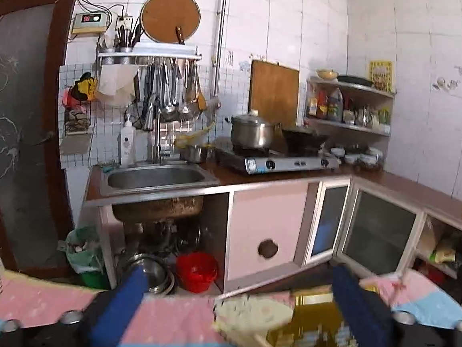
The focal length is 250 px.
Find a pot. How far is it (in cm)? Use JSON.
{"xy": [251, 132], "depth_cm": 126.2}
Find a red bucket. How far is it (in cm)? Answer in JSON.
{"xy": [196, 267], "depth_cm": 129.6}
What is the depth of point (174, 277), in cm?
119.7
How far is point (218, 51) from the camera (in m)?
1.351
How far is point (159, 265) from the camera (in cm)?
118.8
